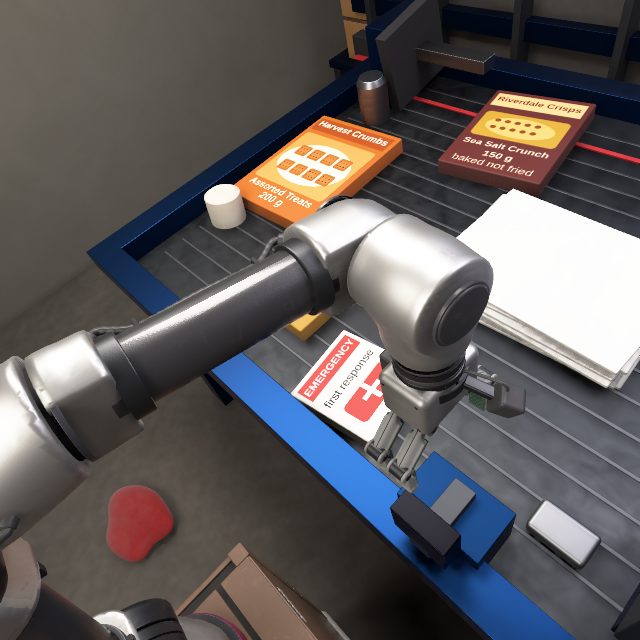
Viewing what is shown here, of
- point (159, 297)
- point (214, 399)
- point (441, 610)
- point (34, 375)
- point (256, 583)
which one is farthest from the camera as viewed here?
point (214, 399)

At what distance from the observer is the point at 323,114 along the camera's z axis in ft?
5.842

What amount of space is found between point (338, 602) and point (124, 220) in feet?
7.591

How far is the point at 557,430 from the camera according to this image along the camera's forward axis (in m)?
0.951

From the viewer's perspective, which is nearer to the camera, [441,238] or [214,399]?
[441,238]

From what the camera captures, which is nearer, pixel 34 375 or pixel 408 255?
pixel 34 375

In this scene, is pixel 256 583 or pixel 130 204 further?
pixel 130 204

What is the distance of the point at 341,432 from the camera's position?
1048 millimetres

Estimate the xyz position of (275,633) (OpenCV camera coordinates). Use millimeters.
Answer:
(-70, 491, 785)

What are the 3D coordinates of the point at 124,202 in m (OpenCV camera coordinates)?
(-1.113, -0.669, 2.856)

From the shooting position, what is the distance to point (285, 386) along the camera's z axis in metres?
1.148

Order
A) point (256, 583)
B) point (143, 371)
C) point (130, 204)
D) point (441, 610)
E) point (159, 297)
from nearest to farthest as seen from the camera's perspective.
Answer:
1. point (143, 371)
2. point (256, 583)
3. point (159, 297)
4. point (441, 610)
5. point (130, 204)

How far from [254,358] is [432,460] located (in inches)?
20.58

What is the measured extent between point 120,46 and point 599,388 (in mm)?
2581

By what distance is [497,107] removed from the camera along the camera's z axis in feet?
5.065

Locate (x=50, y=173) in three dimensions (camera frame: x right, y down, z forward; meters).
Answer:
(-1.351, -0.734, 2.514)

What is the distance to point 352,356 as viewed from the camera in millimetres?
1104

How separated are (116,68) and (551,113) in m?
2.078

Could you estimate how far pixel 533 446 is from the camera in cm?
94.8

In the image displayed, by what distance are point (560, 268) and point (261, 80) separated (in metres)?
2.569

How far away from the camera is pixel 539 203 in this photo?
1234 mm

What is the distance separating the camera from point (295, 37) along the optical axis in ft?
10.193

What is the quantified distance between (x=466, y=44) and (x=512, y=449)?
201.7 cm
